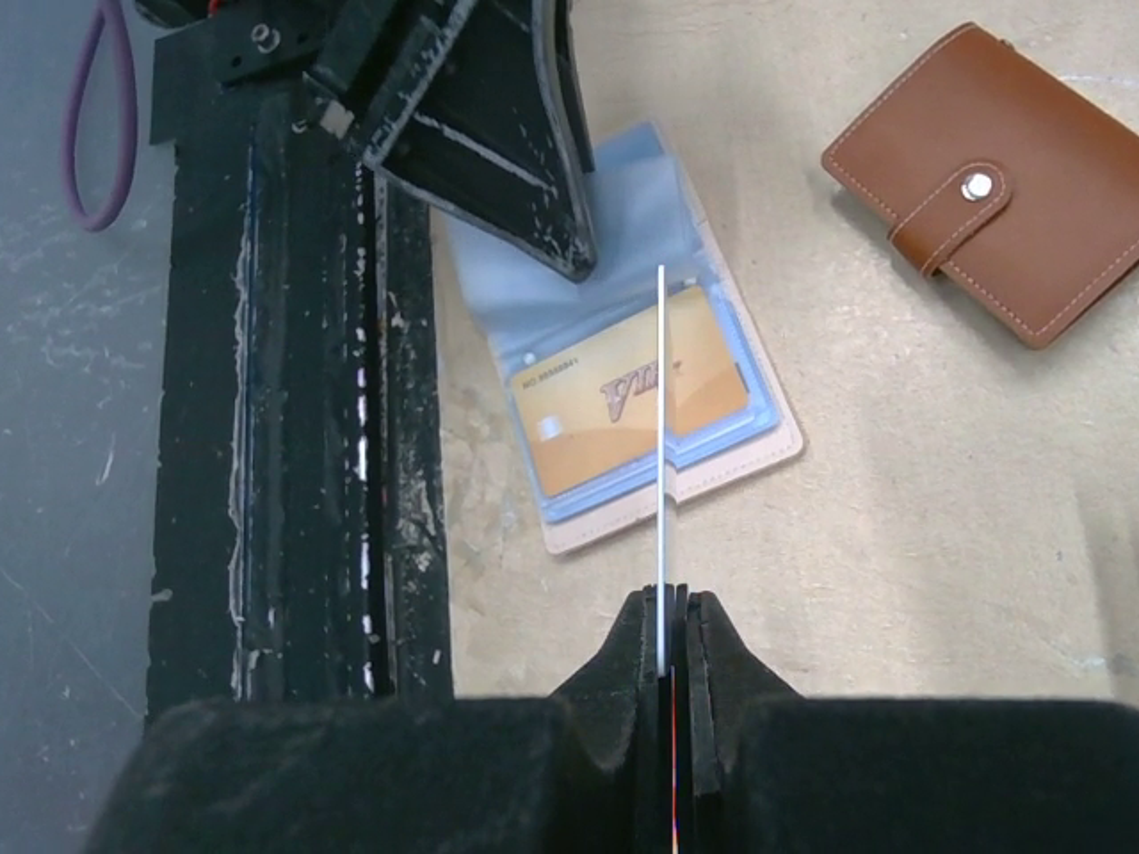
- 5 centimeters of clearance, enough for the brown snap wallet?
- No.
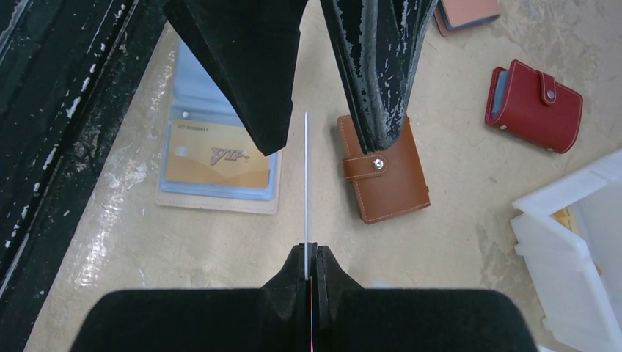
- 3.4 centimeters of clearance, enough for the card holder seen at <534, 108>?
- No.
